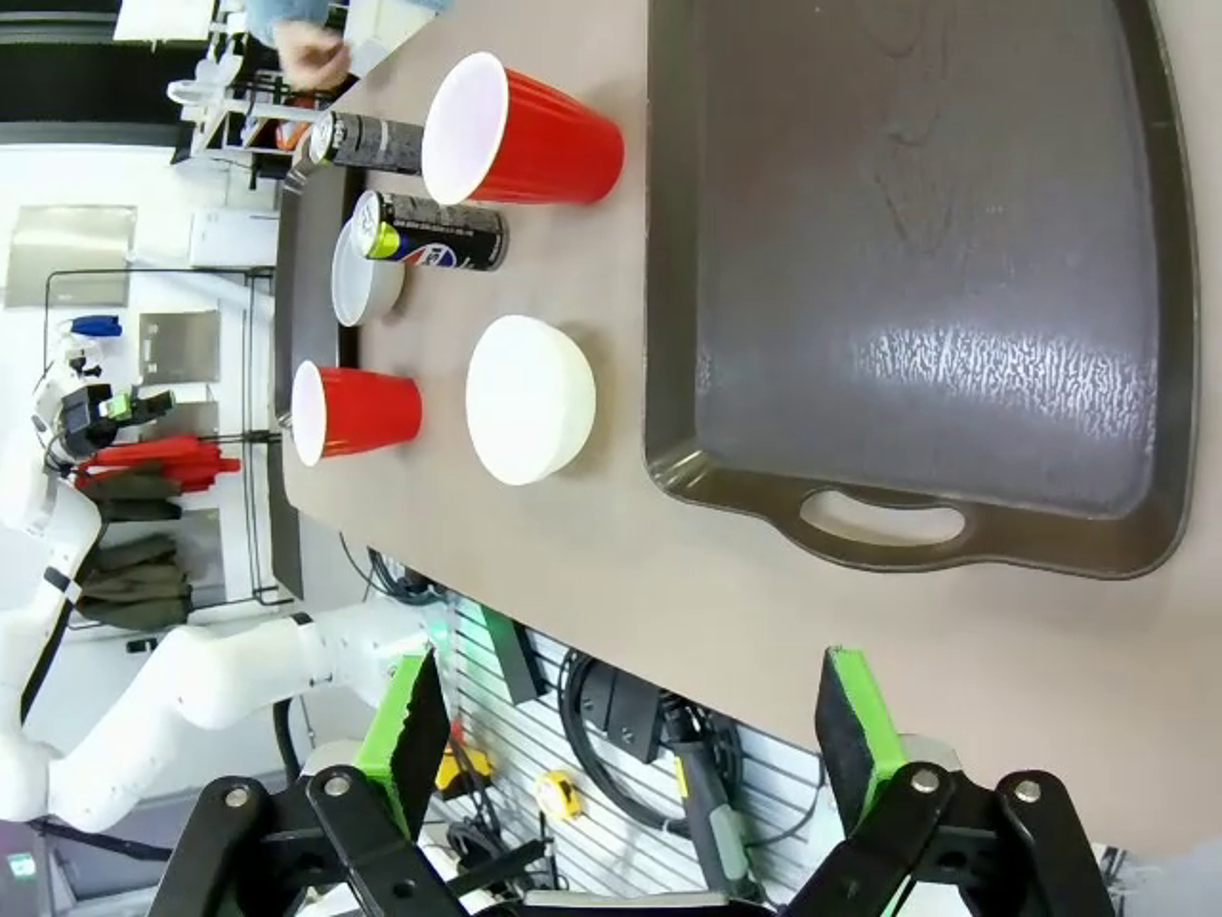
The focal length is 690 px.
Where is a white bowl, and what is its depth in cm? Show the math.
Location: (527, 377)
Opposite edges: (530, 318), (530, 482)
Size in the image = 482 - 318 = 164 px
Real size ≈ 10.5 cm
Distance = focal length * real size / size in the image = 690 * 10.5 / 164 = 44.2 cm
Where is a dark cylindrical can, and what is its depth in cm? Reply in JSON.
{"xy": [396, 228], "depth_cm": 45.9}
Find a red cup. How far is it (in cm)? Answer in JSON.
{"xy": [506, 138], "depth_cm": 35.1}
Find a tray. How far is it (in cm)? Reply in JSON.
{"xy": [923, 272], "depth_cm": 29.1}
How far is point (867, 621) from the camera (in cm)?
33.1
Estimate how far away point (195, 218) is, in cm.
362.2
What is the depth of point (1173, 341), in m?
0.210
